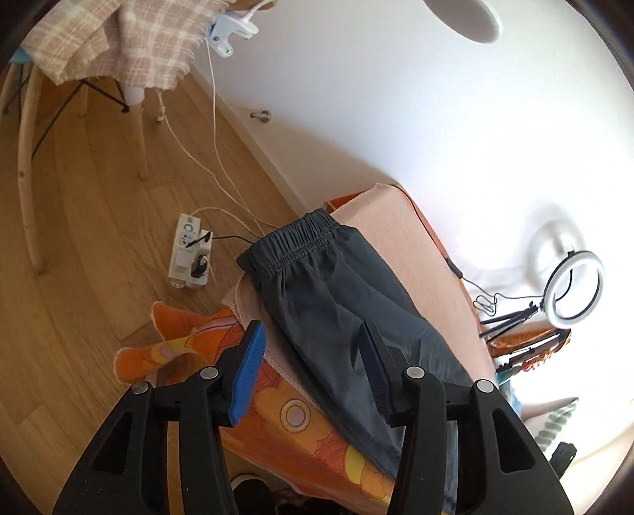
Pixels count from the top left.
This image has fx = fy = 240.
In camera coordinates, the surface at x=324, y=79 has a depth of 60 centimeters.
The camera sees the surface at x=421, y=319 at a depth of 28 centimeters.
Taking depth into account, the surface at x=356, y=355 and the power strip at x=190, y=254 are 42 centimeters apart.
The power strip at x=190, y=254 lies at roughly 47 centimeters from the camera.
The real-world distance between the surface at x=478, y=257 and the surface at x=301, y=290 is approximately 65 centimeters.
